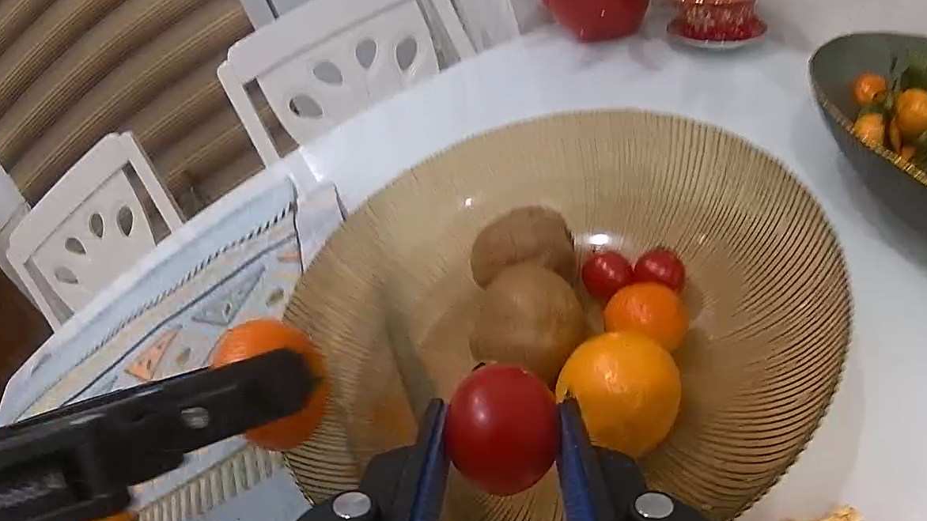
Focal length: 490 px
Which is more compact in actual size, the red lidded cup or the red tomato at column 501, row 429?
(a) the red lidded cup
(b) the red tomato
b
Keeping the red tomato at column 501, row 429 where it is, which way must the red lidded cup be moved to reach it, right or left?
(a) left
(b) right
a
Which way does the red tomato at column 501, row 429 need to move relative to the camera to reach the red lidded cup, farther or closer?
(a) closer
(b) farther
b
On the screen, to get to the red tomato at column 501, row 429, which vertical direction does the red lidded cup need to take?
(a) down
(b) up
a
